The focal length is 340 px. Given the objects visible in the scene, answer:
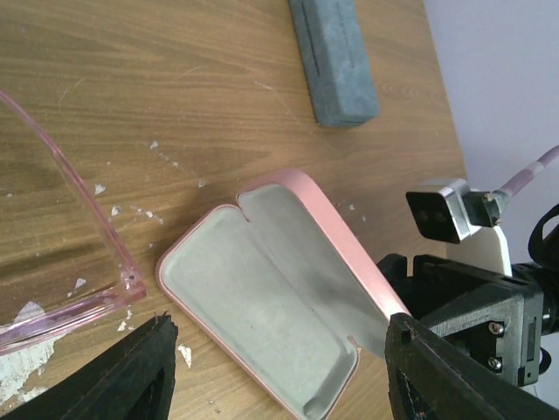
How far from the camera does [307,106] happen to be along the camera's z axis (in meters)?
0.328

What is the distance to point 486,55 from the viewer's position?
1.938 feet

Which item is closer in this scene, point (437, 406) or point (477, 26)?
point (437, 406)

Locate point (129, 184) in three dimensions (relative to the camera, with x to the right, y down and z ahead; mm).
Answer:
(-89, -18, 205)

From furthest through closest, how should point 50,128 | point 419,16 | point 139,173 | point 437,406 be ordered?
point 419,16 > point 139,173 > point 50,128 > point 437,406

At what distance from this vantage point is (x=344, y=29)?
331mm

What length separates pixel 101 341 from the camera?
0.182 m

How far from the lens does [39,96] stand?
0.181 meters

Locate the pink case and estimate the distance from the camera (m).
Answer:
(253, 289), 0.244 m

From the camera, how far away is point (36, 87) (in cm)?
18.1

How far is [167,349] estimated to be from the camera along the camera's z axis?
94mm

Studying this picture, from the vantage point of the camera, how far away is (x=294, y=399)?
0.249 meters

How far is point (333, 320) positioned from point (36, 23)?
0.845ft

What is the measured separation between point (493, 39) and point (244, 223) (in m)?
0.600

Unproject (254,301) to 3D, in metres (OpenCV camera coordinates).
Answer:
(-0.017, 0.062, 0.243)

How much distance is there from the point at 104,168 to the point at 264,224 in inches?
3.98

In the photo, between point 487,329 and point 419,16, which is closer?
point 487,329

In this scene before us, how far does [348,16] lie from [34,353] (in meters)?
0.368
